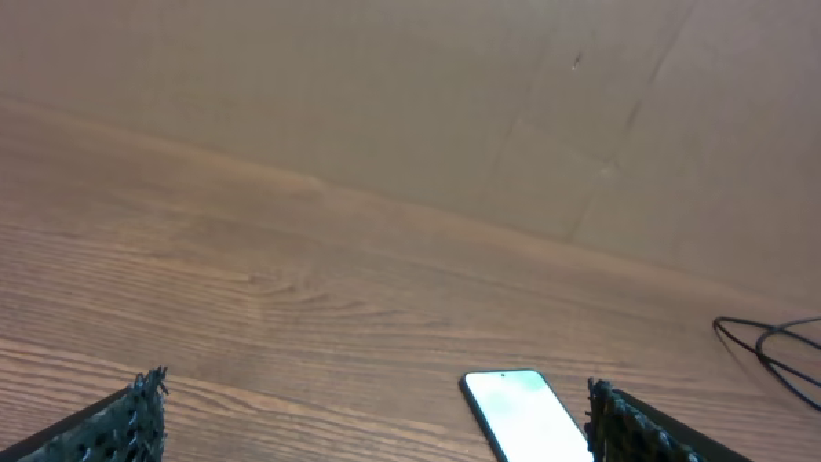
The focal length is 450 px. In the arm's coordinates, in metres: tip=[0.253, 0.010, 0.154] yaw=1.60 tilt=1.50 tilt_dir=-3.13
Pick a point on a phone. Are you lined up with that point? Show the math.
Phone: at (535, 435)
Spot straight below the gripper: below the image
Gap right in the image ~ 0.157 m
Gap up in the image ~ 0.141 m
Image right, in the arm's axes = (cos(yaw), sin(yaw)) = (cos(1.60), sin(1.60)) = (-0.029, 1.000)
Image up, in the arm's axes = (-sin(yaw), cos(yaw)) = (-1.000, -0.029)
Move = gap right * image right + gap up * image up = 0.157 * (-0.029, 1.000) + 0.141 * (-1.000, -0.029) = (-0.146, 0.153) m
New position = tip + move = (0.253, 0.010) + (-0.146, 0.153) = (0.107, 0.163) m
Length of the move = sqrt((-0.146)**2 + 0.153**2) = 0.211 m
Lined up (within 0.02 m)? 0.211 >= 0.02, so no
